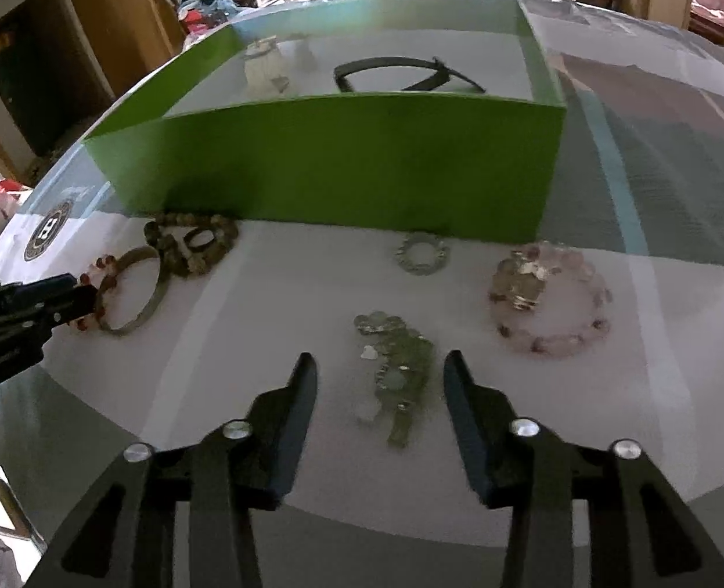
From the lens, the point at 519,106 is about 9.7 centimeters away.
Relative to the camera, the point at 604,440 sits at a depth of 10.2 centimeters.
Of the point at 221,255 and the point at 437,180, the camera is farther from the point at 221,255.
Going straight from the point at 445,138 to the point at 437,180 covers 2.1 centimeters.
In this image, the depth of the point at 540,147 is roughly 10.7 centimeters.
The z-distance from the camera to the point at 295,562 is 10.0 centimeters.
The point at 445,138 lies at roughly 11.7 centimeters from the camera.
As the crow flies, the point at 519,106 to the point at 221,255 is 16.1 centimeters.
